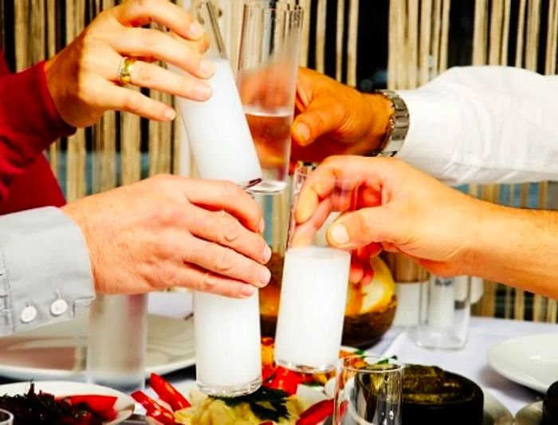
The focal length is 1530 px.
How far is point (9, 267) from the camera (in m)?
0.979
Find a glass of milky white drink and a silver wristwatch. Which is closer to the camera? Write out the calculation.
Glass of milky white drink: pixel (314, 277), depth: about 102.4 cm
Silver wristwatch: pixel (394, 126), depth: about 140.8 cm
Comparison: 102.4 < 140.8
Closer to the camera: glass of milky white drink
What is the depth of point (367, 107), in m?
1.360
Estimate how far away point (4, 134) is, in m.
1.290
